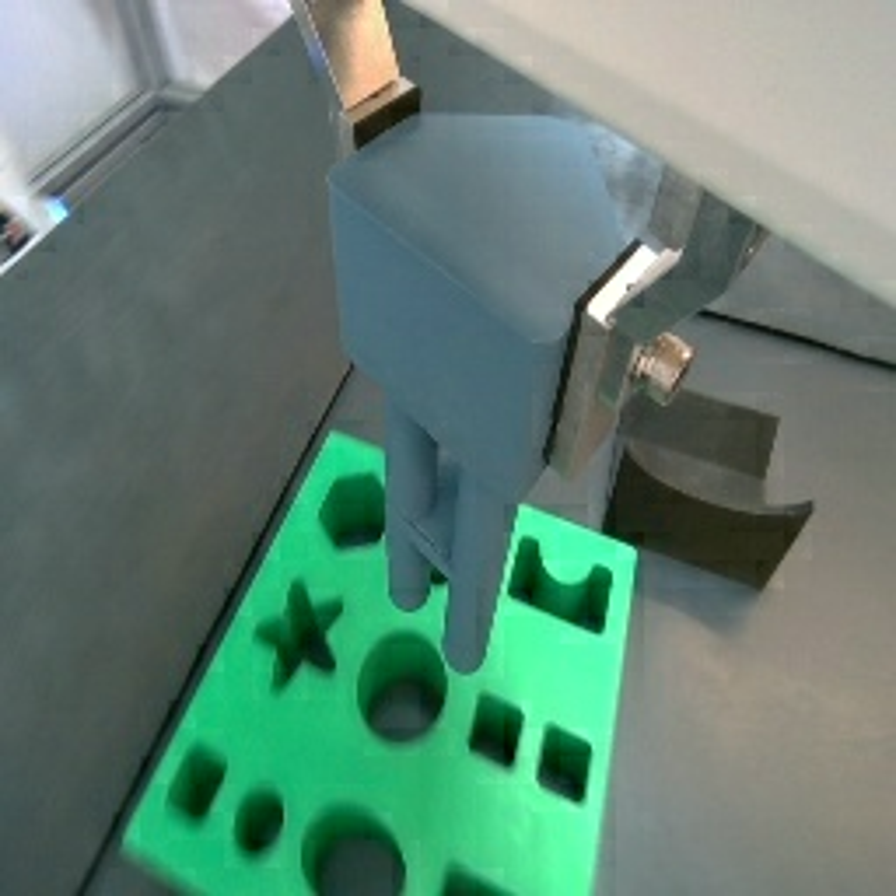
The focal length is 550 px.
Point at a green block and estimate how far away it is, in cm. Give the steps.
Location: (239, 715)
Endpoints: (220, 646), (604, 796)
Span in pixels = sqrt((604 - 220)^2 + (796 - 646)^2) = 412 px
True span ≈ 23.1 cm
Distance = focal length * true span / span in pixels = 550 * 23.1 / 412 = 30.8 cm
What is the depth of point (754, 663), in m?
0.374
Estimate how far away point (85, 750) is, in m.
0.320
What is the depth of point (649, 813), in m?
0.329
